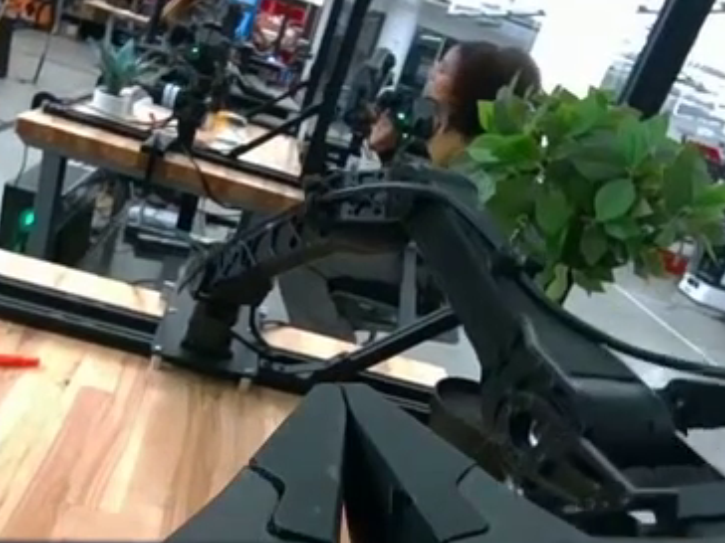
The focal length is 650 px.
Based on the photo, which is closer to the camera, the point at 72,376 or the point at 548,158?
the point at 548,158

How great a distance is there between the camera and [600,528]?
310 millimetres

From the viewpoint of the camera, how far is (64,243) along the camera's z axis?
210.6 centimetres

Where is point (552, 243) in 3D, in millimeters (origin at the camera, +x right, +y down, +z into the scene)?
(159, -23, 568)

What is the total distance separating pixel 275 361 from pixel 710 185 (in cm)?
49.4

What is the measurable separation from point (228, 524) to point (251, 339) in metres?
0.74

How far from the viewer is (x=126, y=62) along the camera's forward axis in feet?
6.41

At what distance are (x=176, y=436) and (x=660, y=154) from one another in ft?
1.68

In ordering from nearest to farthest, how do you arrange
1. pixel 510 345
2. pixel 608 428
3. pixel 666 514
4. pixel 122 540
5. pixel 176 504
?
pixel 666 514 → pixel 608 428 → pixel 510 345 → pixel 122 540 → pixel 176 504

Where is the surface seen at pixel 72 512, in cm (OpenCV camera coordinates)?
(-23.8, 19.8, 49.7)

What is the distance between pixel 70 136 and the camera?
5.507 feet

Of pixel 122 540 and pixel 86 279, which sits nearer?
pixel 122 540

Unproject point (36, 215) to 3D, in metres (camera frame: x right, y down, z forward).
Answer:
(-0.952, -0.165, 1.801)

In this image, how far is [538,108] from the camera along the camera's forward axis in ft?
1.91

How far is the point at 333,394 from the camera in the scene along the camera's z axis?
0.10m

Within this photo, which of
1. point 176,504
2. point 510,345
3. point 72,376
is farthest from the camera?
point 72,376

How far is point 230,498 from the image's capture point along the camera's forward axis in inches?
2.52

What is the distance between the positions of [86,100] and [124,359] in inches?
58.64

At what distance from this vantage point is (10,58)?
5248 millimetres

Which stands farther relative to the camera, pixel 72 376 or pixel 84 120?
pixel 84 120

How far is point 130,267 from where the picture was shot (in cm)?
272.2

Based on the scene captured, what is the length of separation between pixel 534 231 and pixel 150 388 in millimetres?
437
